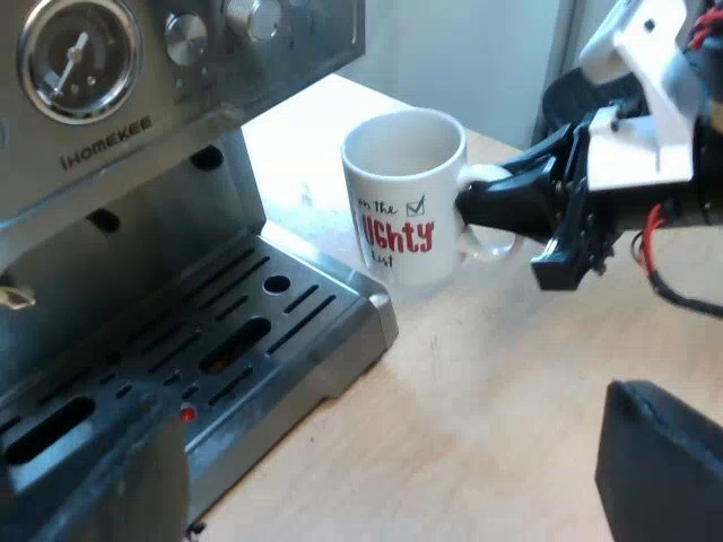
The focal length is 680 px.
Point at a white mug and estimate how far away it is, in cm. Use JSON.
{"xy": [400, 192], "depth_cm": 40.8}
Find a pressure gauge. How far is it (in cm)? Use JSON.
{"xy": [78, 57], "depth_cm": 23.2}
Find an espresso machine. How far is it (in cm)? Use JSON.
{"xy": [136, 148], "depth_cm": 26.7}
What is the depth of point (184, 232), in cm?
46.2
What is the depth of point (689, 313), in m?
0.54
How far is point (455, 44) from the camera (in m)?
1.45
